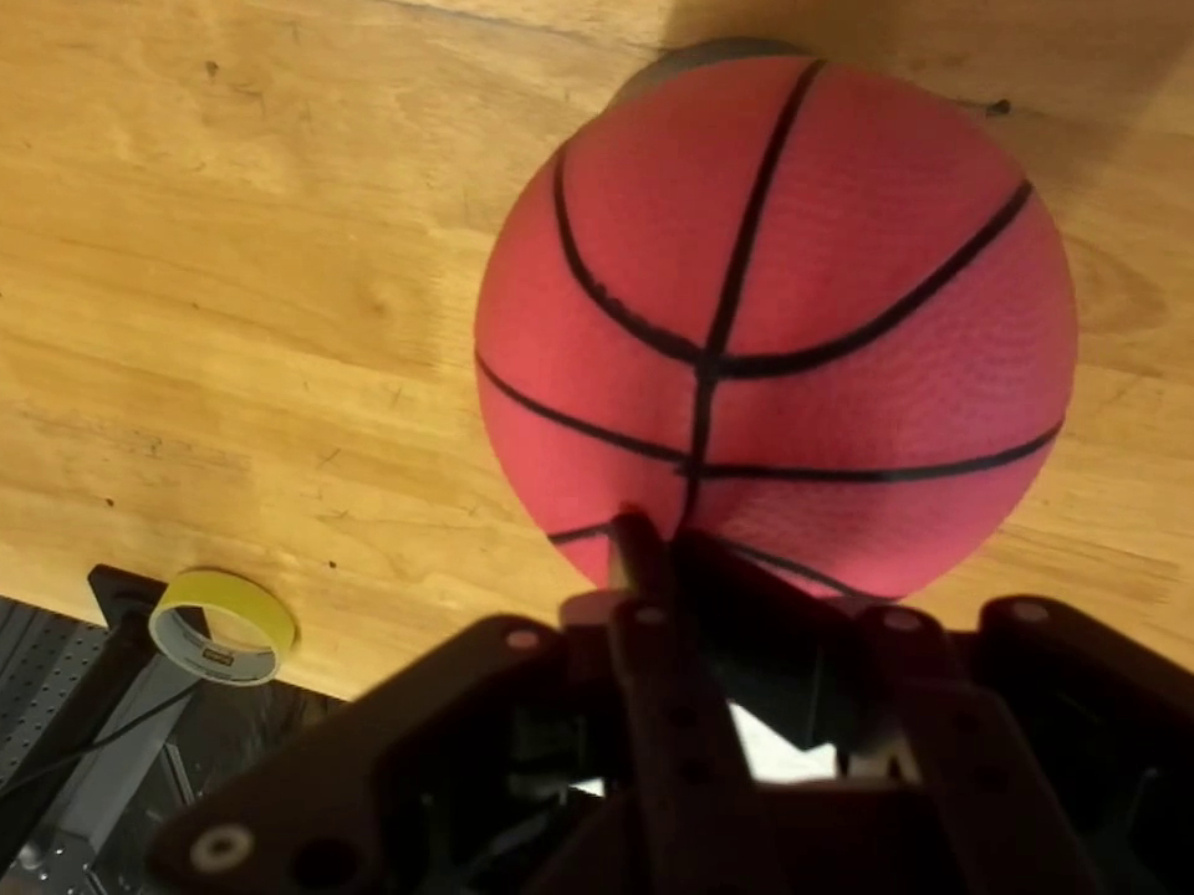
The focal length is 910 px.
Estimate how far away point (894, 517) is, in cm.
15.7
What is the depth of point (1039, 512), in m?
0.343
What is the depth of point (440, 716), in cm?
10.3
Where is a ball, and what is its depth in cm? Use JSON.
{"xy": [777, 333], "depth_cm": 14.9}
